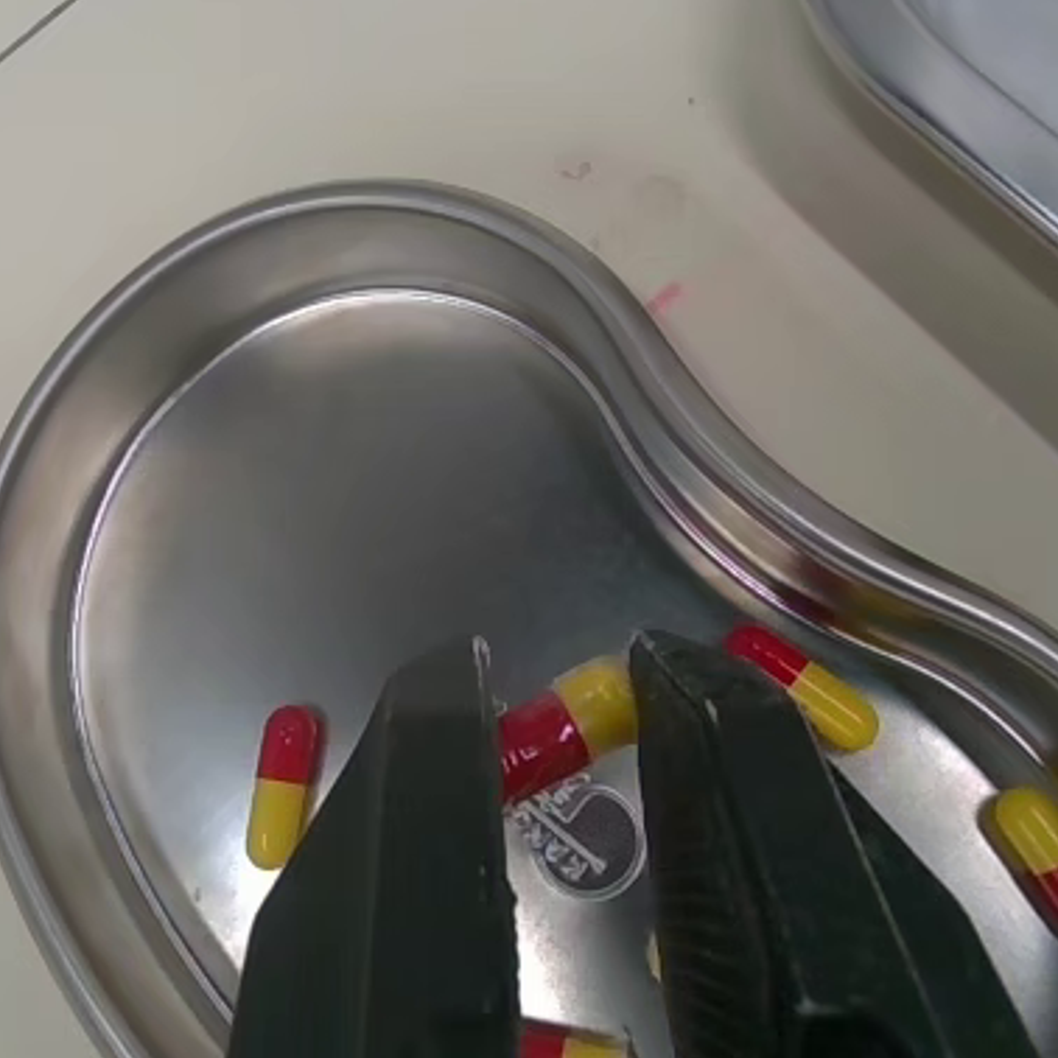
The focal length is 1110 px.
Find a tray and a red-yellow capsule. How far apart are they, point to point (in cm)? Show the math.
Tray: pixel (373, 424), depth ≈ 16.4 cm
Red-yellow capsule: pixel (286, 773), depth ≈ 15.6 cm
Difference across the image ≈ 5.2 cm
Depth difference = 16.4 − 15.6 = 0.8 cm
Distance = √(difference across the image² + depth difference²) = √(5.2² + 0.8²) = 5.3 cm
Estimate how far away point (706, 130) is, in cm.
18.0
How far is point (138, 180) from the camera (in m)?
0.204
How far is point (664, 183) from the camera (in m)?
0.179
